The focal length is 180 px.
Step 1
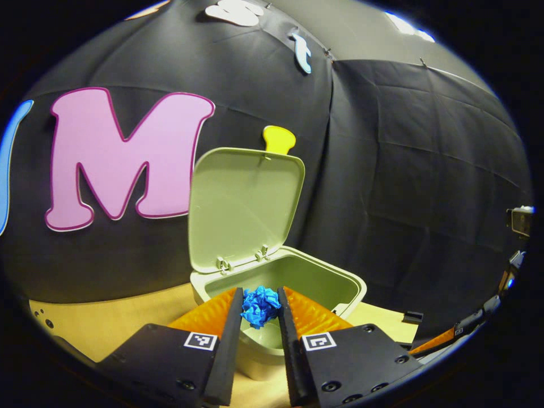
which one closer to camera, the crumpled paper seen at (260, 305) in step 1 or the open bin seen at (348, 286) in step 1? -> The crumpled paper
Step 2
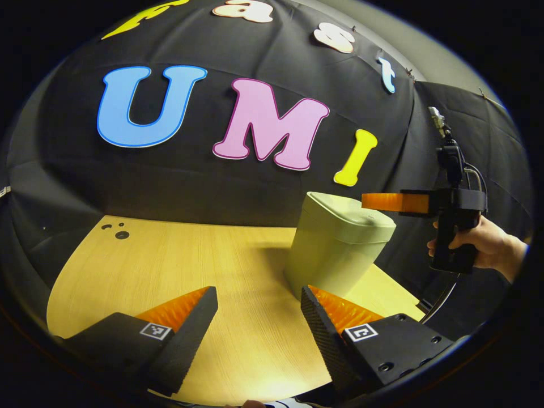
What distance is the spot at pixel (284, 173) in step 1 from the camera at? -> Approximately 0.284 m
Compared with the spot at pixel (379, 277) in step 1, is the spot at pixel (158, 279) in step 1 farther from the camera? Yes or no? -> No
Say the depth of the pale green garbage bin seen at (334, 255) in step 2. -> Approximately 0.354 m
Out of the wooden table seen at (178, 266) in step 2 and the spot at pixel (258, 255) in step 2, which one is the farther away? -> The spot at pixel (258, 255) in step 2
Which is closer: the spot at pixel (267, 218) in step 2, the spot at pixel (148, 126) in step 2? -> The spot at pixel (148, 126) in step 2
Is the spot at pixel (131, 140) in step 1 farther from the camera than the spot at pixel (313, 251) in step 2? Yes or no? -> No
